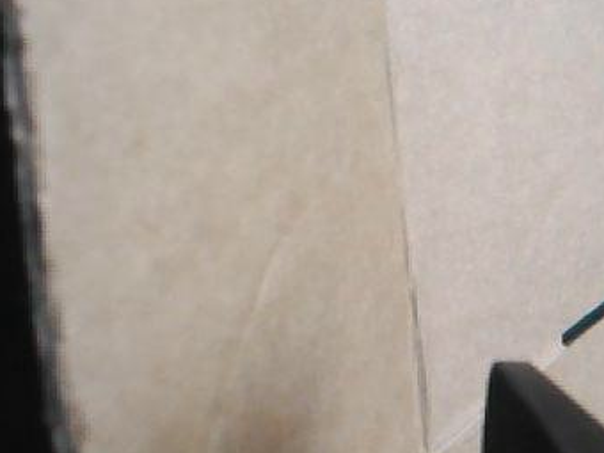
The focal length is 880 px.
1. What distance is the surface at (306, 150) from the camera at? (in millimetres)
128 millimetres
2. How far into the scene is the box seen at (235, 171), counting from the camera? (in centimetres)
10.8 centimetres
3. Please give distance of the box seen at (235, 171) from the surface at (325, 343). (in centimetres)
4.2 centimetres
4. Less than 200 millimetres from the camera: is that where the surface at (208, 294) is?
yes
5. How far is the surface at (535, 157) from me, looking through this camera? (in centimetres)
20.9 centimetres
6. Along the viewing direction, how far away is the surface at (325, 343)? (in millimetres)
139 millimetres
